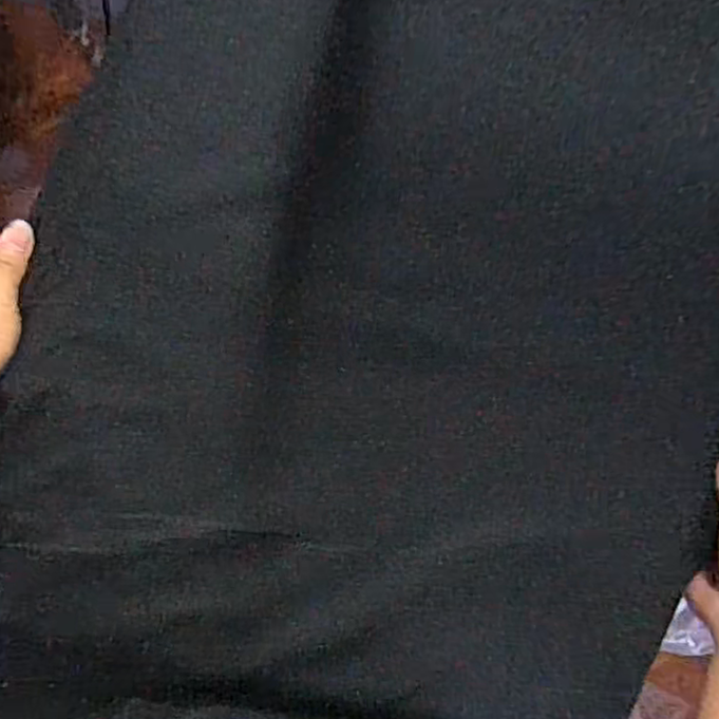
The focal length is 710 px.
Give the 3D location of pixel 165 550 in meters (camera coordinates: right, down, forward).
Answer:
(-0.125, 0.123, 0.428)

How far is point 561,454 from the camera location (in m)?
0.501

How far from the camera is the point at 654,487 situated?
1.643 ft

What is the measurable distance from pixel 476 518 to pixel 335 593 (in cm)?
11.2

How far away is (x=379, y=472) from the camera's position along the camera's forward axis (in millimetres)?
479

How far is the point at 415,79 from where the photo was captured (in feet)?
1.603

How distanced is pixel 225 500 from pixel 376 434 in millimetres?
112

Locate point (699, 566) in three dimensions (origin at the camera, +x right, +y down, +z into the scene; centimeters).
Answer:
(23.2, 14.6, 49.3)

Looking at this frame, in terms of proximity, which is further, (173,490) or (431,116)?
(431,116)

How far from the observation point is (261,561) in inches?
17.40

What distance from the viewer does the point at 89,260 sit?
1.503ft

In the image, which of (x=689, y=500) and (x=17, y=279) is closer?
(x=17, y=279)

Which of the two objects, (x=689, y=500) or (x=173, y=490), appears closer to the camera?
(x=173, y=490)

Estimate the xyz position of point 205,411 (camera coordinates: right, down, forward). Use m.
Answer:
(-0.104, 0.037, 0.461)

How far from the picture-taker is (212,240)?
0.476 meters

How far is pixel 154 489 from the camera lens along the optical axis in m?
0.442

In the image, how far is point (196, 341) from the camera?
47.0cm

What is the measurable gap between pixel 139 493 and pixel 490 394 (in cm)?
24.9

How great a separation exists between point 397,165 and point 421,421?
172mm

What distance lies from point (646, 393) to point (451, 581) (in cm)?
19.2

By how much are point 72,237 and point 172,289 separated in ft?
0.232
